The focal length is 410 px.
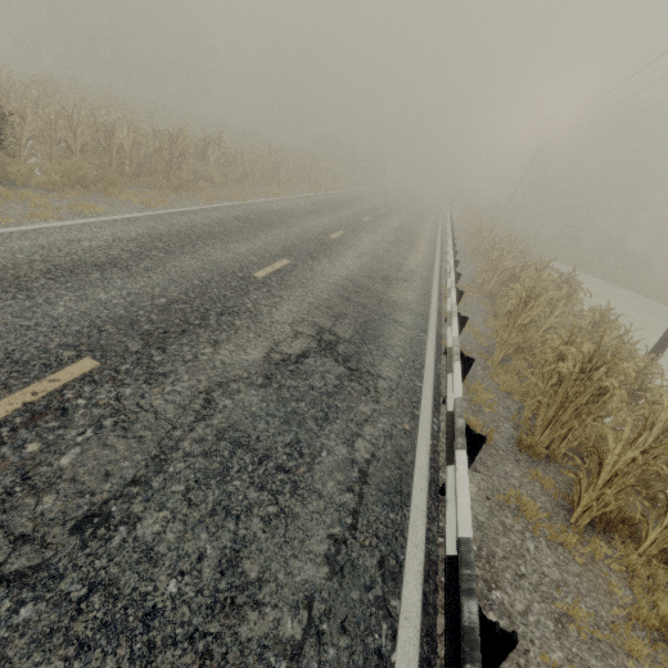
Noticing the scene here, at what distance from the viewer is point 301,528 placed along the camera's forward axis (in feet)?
11.3

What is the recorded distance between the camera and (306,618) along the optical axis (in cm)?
286

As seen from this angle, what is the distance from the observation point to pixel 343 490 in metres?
3.98

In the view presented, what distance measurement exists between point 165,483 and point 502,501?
377cm

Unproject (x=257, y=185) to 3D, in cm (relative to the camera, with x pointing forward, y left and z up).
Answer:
(1927, 368, 714)

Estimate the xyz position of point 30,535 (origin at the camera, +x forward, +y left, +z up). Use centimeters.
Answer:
(263, 195, -128)

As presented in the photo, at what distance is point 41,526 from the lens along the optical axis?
2705 millimetres

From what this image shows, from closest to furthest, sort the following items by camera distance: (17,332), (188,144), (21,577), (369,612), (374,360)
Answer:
(21,577) < (369,612) < (17,332) < (374,360) < (188,144)

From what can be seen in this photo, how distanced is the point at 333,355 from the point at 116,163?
452 inches

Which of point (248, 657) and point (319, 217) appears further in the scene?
point (319, 217)

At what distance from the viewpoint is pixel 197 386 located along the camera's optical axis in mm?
4475

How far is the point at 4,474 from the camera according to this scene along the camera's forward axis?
2.90m

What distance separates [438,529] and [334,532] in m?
1.23

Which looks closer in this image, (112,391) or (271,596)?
(271,596)

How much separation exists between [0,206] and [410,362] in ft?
27.4

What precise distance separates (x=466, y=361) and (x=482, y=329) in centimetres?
496

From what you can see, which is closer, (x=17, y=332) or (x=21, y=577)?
(x=21, y=577)

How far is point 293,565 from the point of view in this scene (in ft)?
10.3

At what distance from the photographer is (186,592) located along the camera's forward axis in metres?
2.70

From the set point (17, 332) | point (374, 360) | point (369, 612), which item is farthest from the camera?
point (374, 360)

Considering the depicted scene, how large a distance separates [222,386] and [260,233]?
7.21 meters
